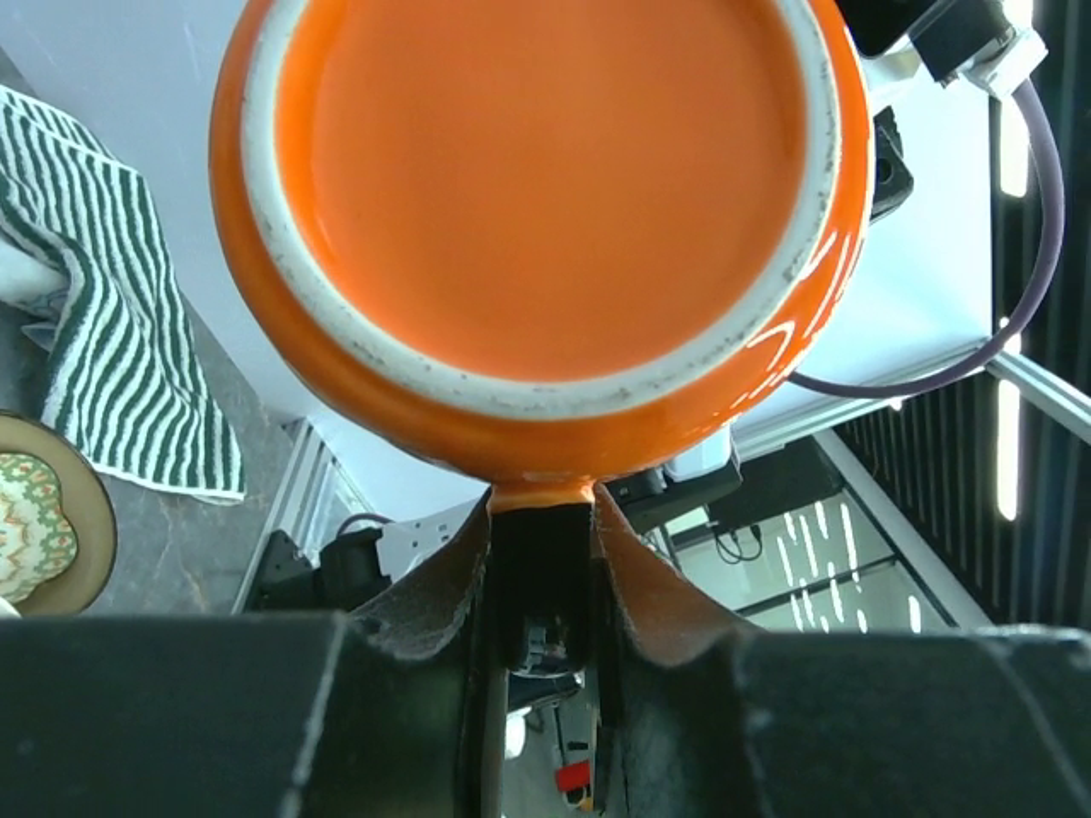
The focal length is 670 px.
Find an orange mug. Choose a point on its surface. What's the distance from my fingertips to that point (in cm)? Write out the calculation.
Where the fingertips would meet: at (547, 495), depth ≈ 14.9 cm
Orange mug: at (542, 237), depth ≈ 8.2 cm
Forward = object depth - fingertip depth = 8.2 - 14.9 = -6.7 cm
Right of the fingertips ≈ 0.0 cm
Down from the fingertips ≈ -4.0 cm
Total distance = √(forward² + right² + down²) = √((-6.7)² + 0.0² + (-4.0)²) = 7.8 cm
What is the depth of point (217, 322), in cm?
80.0
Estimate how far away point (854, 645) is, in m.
0.033
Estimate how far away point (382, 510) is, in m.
0.998
